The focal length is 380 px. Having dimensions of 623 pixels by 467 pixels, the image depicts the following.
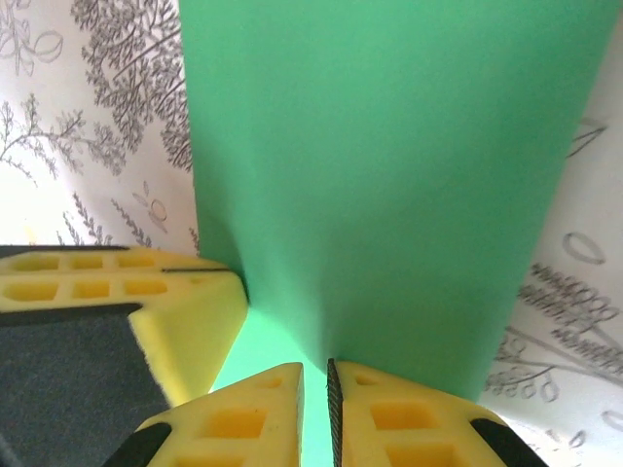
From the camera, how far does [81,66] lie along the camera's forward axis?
0.123m

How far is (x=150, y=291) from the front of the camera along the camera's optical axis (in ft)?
0.328

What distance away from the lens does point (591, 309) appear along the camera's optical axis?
2.68 inches

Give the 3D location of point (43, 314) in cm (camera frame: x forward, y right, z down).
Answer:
(7.5, -5.4, 1.6)

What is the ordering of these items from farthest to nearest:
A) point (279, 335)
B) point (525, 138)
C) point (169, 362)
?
point (279, 335) → point (169, 362) → point (525, 138)

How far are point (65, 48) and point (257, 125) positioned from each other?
0.083 m

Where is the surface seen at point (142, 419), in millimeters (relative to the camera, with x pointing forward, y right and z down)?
(88, -40, 44)

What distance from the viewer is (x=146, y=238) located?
14.1 centimetres

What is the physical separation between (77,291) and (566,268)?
105 millimetres

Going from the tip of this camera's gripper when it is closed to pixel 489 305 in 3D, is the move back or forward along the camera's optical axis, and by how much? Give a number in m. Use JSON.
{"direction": "back", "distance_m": 0.017}

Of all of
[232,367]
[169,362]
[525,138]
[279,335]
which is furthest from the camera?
[232,367]

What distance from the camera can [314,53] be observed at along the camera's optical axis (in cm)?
7.7

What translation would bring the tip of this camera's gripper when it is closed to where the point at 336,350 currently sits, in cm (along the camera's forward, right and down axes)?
(0.4, 0.4, -0.6)

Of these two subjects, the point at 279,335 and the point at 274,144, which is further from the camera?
the point at 279,335

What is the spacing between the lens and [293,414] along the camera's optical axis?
6.5 cm

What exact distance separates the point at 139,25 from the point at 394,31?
74 mm

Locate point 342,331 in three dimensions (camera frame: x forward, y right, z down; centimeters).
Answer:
(9.4, 0.7, 2.4)

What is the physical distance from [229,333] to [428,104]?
0.080 meters

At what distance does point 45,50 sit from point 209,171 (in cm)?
8.2

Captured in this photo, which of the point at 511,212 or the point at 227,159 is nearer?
the point at 511,212

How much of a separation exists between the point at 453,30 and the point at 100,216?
0.478 ft

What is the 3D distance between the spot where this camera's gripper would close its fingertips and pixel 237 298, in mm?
35

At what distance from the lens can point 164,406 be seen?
0.295ft

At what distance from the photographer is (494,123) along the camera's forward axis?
6.4 centimetres

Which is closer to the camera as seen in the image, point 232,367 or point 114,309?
point 114,309

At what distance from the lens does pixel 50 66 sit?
0.133 m

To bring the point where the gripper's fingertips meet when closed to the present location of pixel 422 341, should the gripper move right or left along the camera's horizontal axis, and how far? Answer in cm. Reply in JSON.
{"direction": "right", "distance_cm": 2.3}
